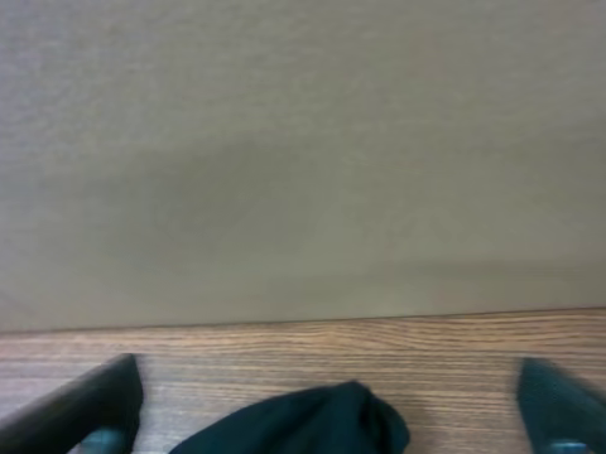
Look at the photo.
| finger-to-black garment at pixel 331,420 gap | 0.139m. |
